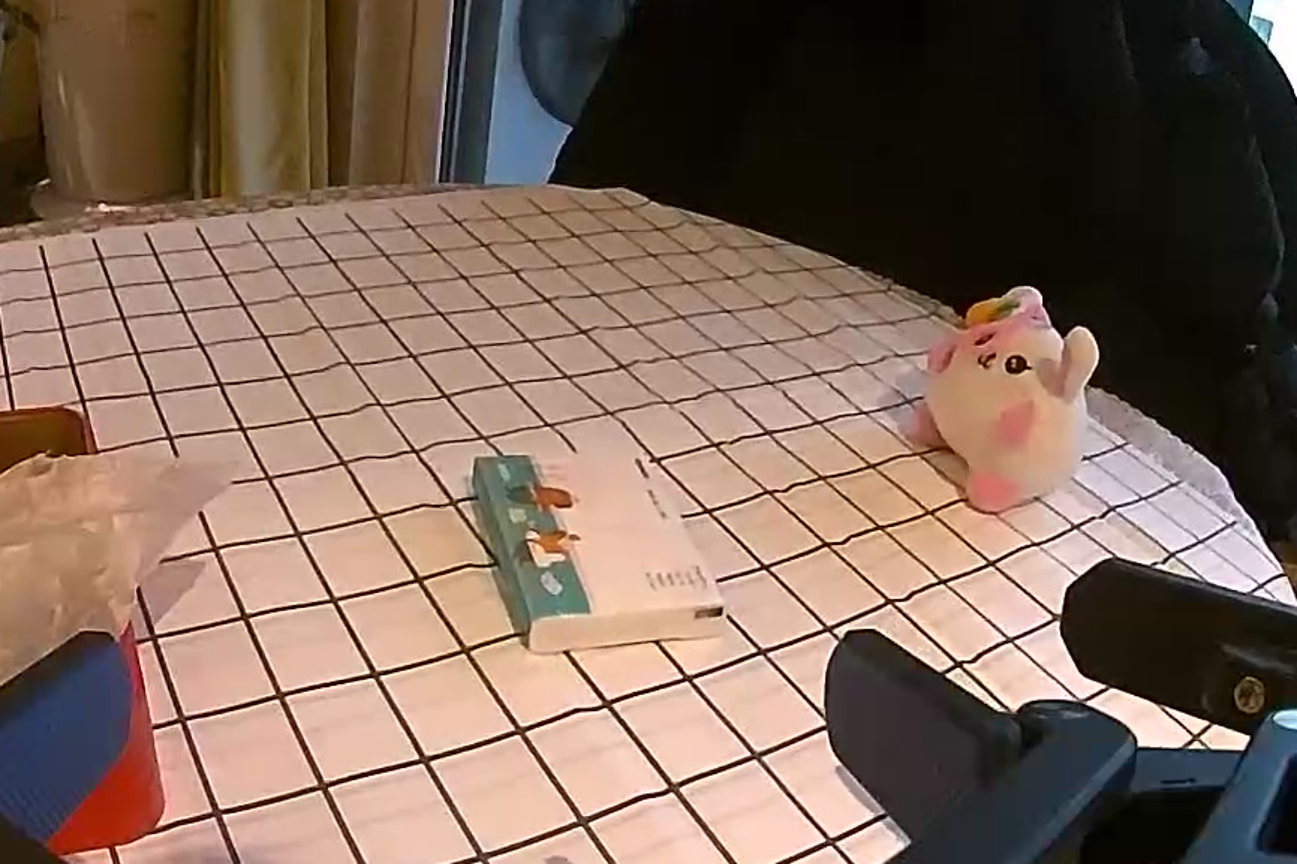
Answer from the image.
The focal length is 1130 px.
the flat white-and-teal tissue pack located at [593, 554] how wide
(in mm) 86 mm
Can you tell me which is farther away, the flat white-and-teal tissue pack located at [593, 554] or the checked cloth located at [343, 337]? The checked cloth
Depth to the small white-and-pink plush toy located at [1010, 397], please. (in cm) 52.6 cm
